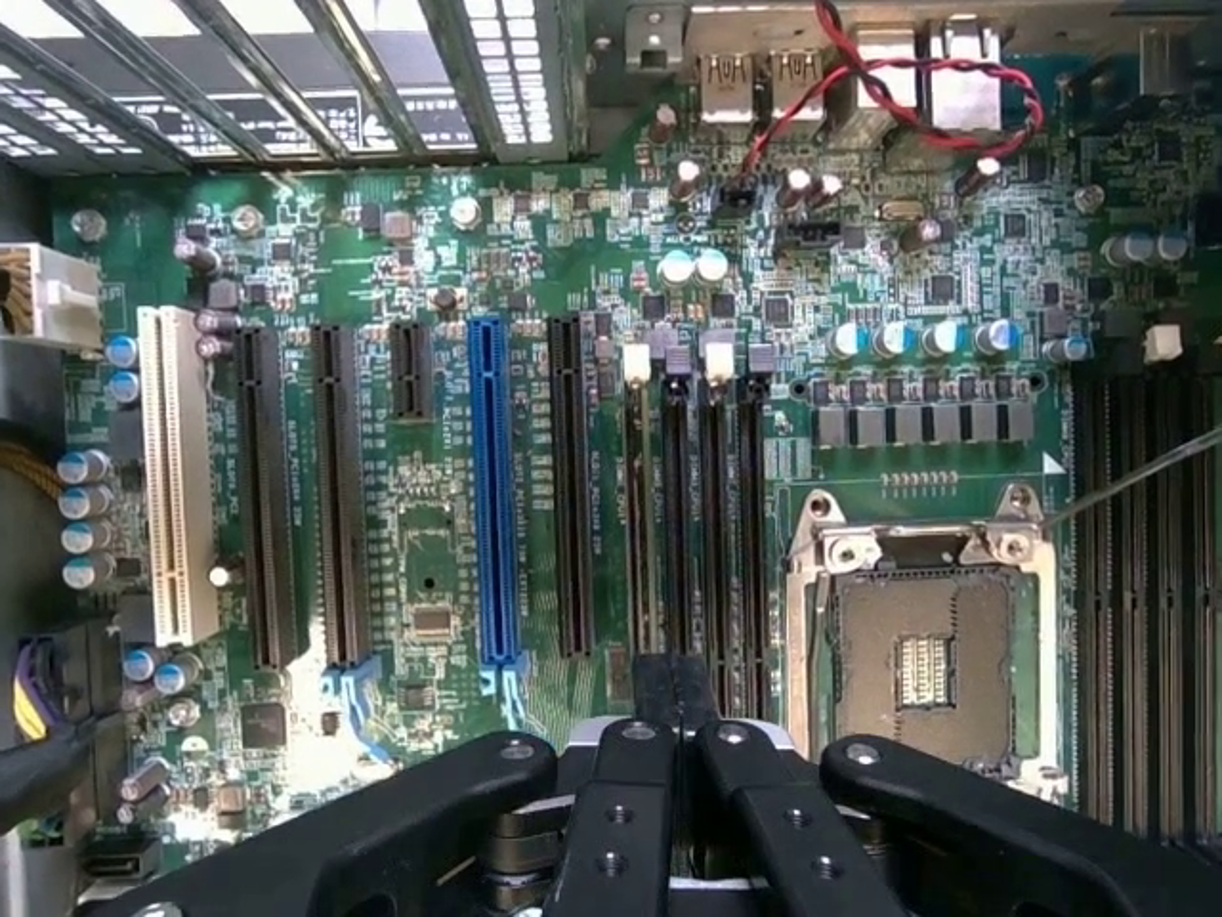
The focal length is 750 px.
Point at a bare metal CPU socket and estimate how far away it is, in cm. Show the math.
Pixel: (925, 640)
Edge pixels: (785, 648), (1056, 640)
Size in pixels = sqrt((1056 - 785)^2 + (648 - 640)^2) = 271 px
Real size: about 7.8 cm
Distance = focal length * real size / size in pixels = 750 * 7.8 / 271 = 21.6 cm
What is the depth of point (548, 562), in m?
0.207
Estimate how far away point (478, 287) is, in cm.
20.5
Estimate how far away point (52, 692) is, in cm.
17.2
